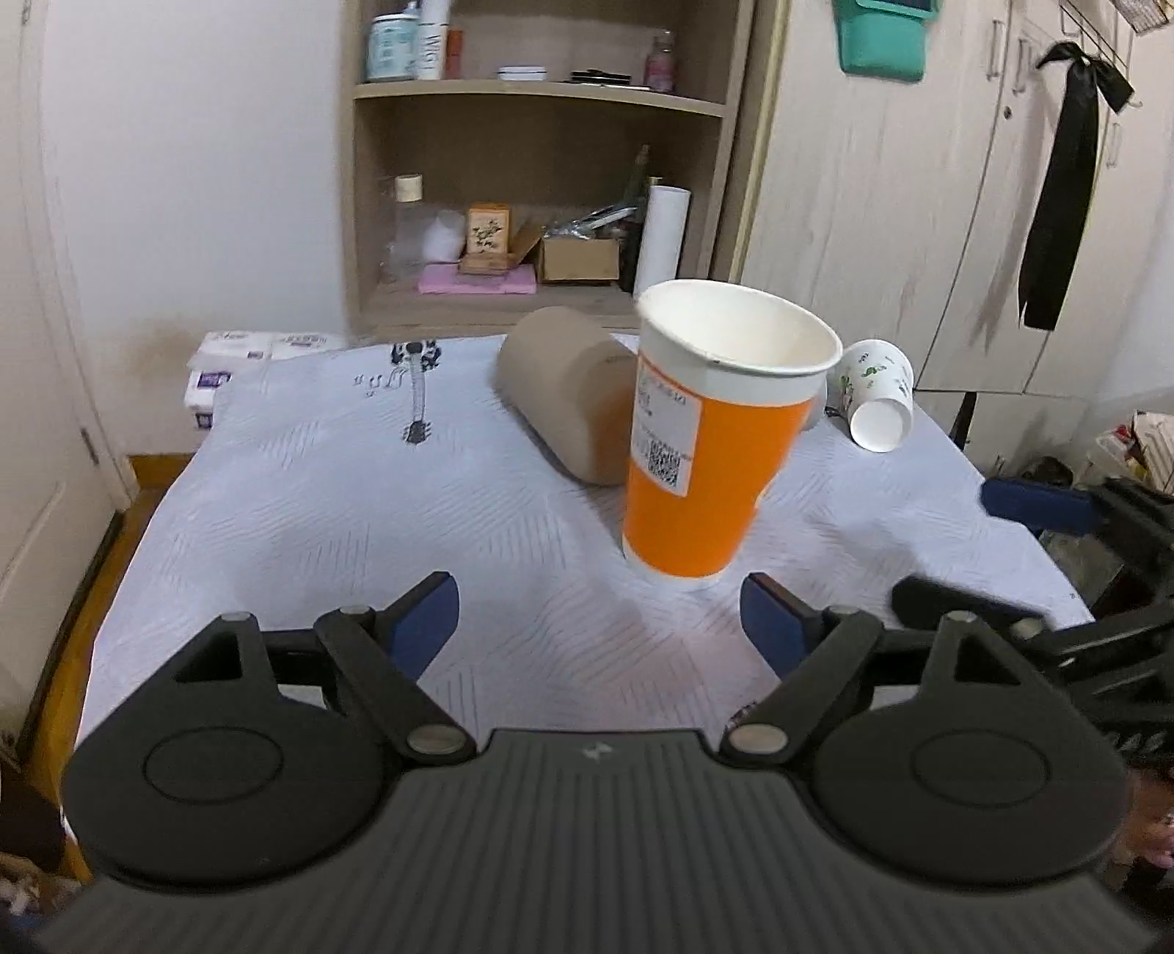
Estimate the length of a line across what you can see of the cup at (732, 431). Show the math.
Actual span: about 13.4 cm
Edges: (724, 567), (742, 287)
Apparent span = sqrt((742 - 724)^2 + (567 - 287)^2) = 281 px
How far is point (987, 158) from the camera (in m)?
0.571
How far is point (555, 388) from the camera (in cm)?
30.0
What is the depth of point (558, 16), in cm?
68.2
